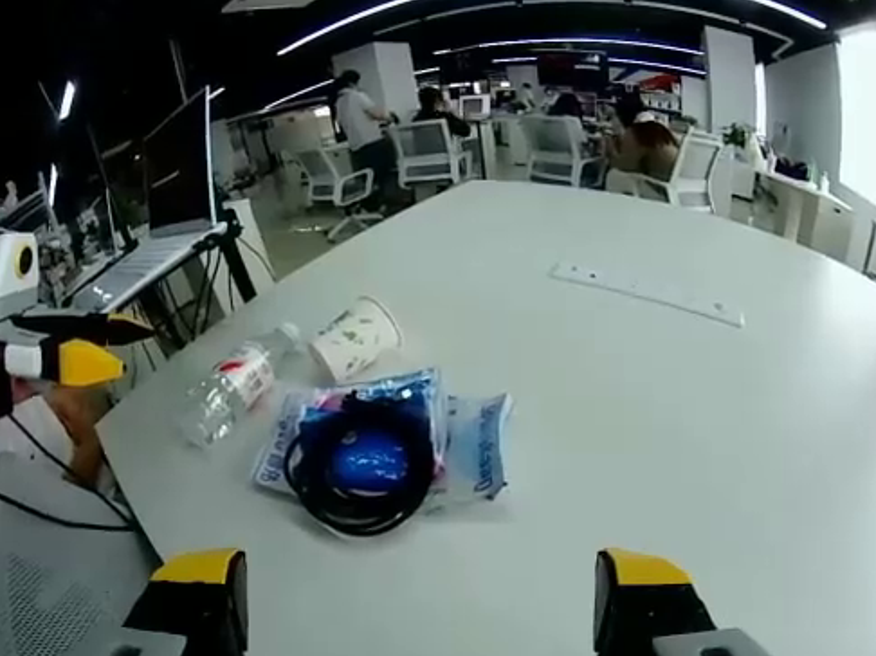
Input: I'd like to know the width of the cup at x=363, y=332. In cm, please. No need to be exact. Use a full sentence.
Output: In reality, the cup at x=363, y=332 is 6 centimeters wide.
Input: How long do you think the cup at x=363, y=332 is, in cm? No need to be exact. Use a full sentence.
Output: A ruler laid along the cup at x=363, y=332 would read about 8 centimeters.
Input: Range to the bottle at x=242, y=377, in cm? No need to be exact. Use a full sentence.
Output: The z-distance from the camera to the bottle at x=242, y=377 is 36 centimeters.
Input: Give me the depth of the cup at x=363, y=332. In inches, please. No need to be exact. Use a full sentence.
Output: The cup at x=363, y=332 is at a depth of 15 inches.
